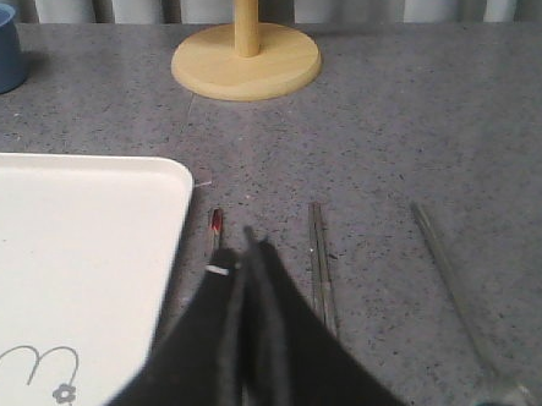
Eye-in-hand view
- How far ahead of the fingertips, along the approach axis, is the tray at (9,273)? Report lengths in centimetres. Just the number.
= 22.5
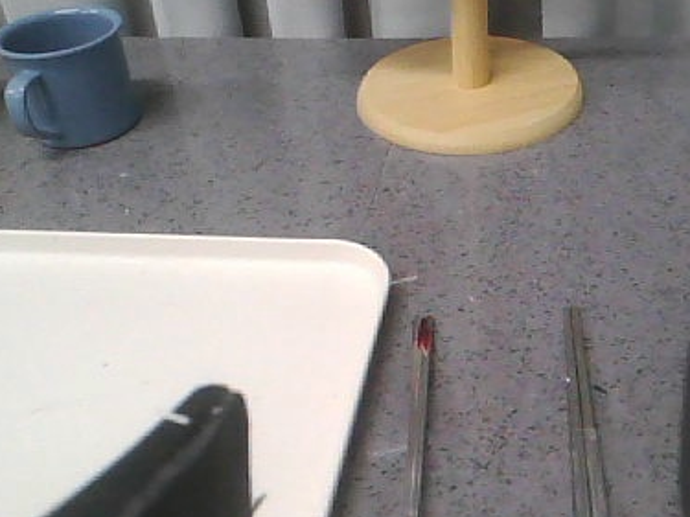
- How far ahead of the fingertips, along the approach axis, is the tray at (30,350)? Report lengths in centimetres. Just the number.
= 26.3
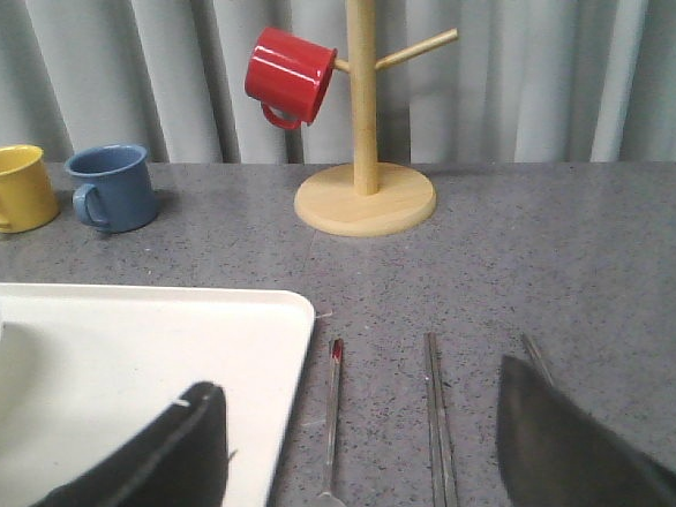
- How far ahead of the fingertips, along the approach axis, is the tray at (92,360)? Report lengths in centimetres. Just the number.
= 26.2
